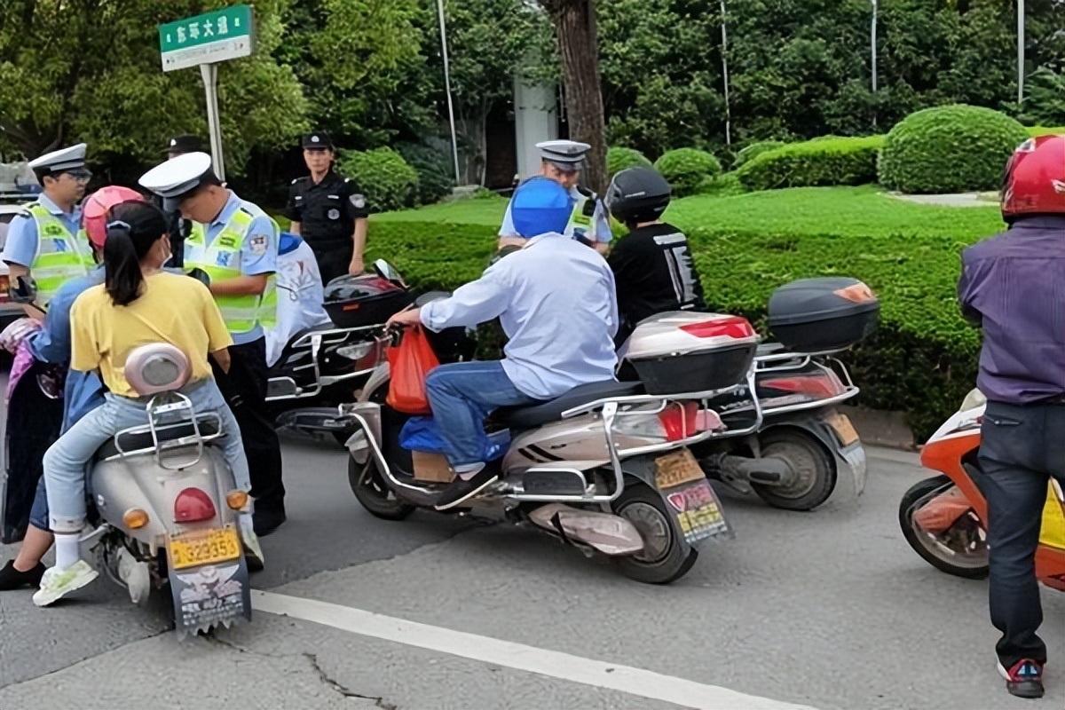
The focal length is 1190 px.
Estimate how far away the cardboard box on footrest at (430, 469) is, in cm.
529.7
